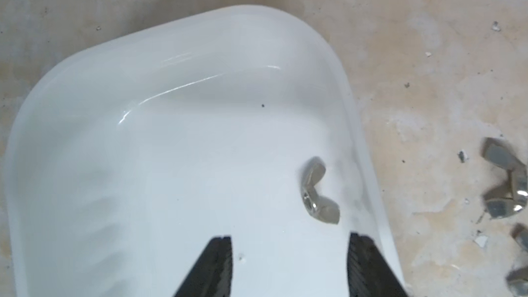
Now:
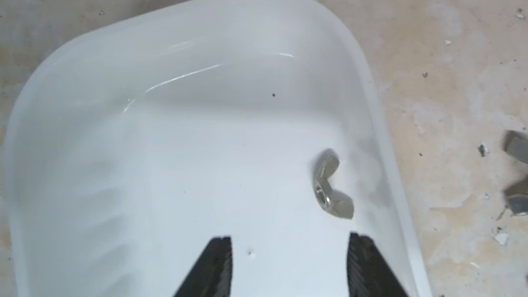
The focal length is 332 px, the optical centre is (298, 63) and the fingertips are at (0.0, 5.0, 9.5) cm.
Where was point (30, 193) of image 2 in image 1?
[30, 200]
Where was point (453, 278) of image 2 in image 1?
[436, 281]
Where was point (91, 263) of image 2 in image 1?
[87, 269]
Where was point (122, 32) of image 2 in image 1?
[120, 48]
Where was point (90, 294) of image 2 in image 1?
out of view
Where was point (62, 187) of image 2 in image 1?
[60, 196]
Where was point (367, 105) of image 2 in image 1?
[347, 116]
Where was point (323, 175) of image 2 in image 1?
[310, 182]
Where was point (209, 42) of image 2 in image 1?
[201, 56]
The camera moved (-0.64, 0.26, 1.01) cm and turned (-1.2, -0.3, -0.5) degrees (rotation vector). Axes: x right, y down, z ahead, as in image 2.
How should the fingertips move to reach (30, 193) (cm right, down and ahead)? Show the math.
Match in image 1: (30, 200)
Lens distortion: small
With the camera's turn undone = (30, 200) rotated by (1.2, 0.3, 0.5) degrees = (34, 189)
Disparity in x = 34 - 30 = 4 px, too small to triangulate
Estimated depth: about 14.6 cm
Right of the camera: about -11.8 cm
Down from the camera: about 5.3 cm
Offset = (right, down, depth) - fingertips = (-11.8, 5.3, 14.6) - (0.0, 5.0, 9.5) = (-11.8, 0.3, 5.1) cm
Between the fingers? no
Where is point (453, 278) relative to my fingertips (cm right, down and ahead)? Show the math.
Match in image 1: (436, 281)
Lens distortion: small
With the camera's turn undone = (436, 281) rotated by (1.2, 0.3, 0.5) degrees = (434, 273)
Disparity in x = 434 - 453 = -19 px
Pixels from centre = 434 - 298 = 136 px
Depth = (focal length * move right - pixels from centre * move ahead) / disparity = (332 * (-0.64) - 136 * 1.01) / (-19) = (-212.48 - 137.36) / (-19) = -349.84 / (-19) = 18.4 cm
Right of the camera: about 8.6 cm
Down from the camera: about 11.2 cm
Offset = (right, down, depth) - fingertips = (8.6, 11.2, 18.4) - (0.0, 5.0, 9.5) = (8.6, 6.2, 8.9) cm
Between the fingers? no
